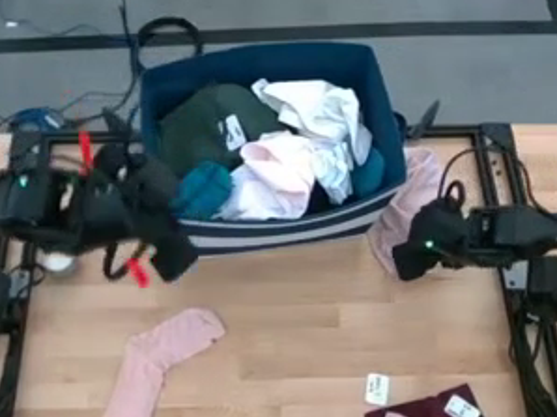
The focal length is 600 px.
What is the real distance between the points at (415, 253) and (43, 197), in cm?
60.7
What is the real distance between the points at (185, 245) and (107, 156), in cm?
15.2
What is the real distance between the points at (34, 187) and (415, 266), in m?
0.620
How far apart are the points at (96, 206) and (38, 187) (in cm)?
6.1
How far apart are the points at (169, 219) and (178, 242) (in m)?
0.041
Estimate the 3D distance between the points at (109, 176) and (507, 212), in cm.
54.3
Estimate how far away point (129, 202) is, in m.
0.602
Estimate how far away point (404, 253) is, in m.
0.970
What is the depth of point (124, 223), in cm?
60.0
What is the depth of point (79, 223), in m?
0.612
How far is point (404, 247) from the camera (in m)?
0.974
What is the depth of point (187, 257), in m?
0.718
